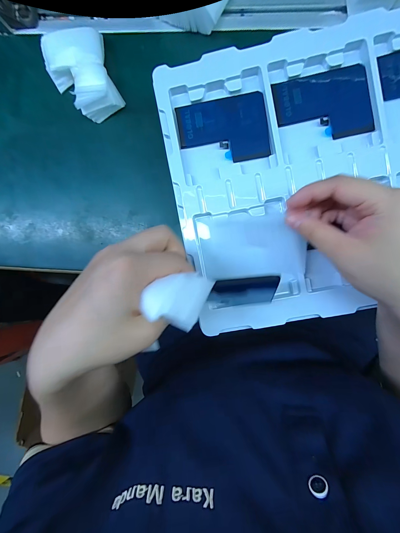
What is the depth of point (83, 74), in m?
0.27
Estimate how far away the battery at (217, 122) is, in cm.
25.1
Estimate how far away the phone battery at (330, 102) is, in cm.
24.3
